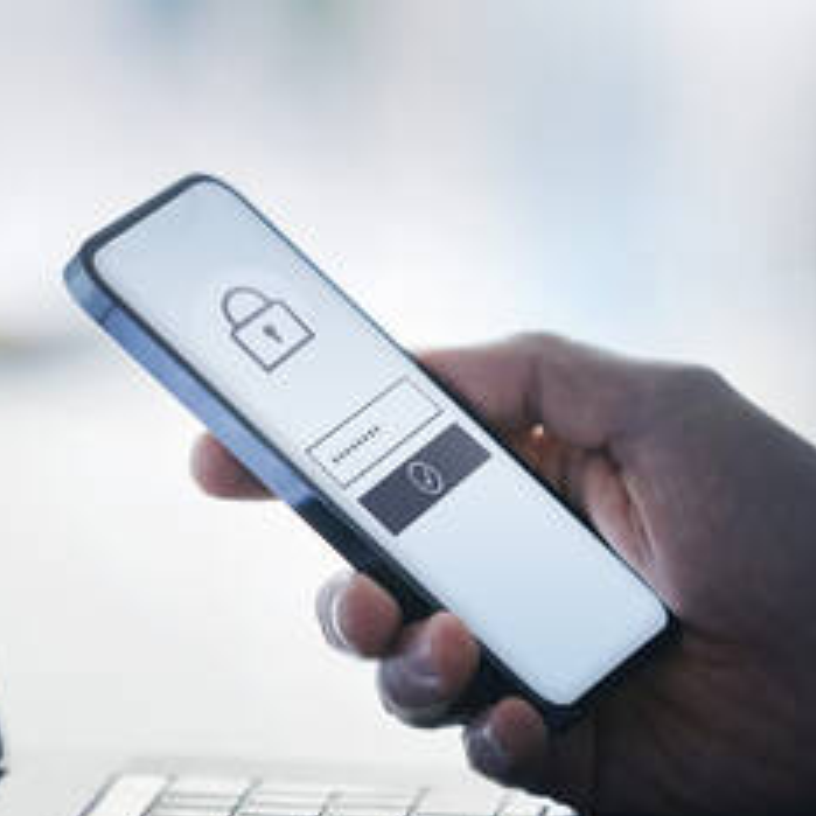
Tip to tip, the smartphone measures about 0.141 meters.
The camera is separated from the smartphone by 0.745 meters.
